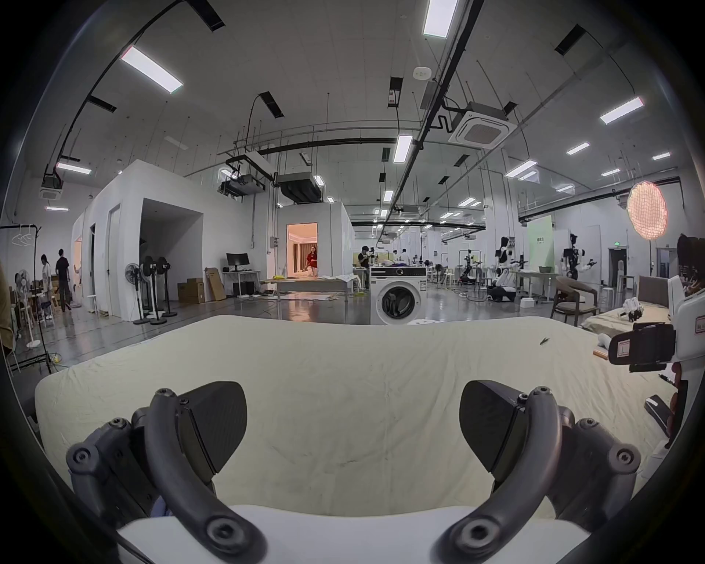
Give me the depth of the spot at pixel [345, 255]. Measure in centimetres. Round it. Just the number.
743

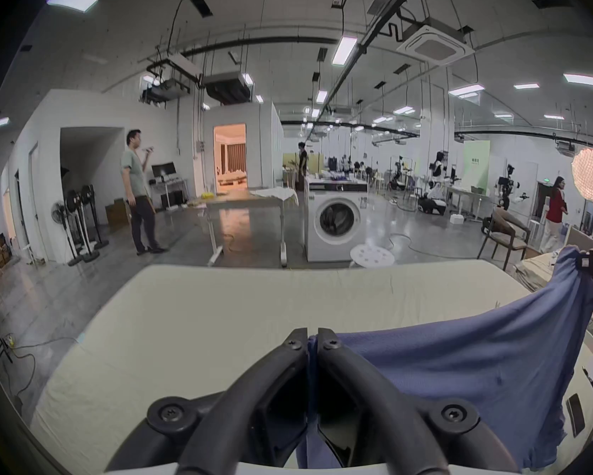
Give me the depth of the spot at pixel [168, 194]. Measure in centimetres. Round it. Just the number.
494

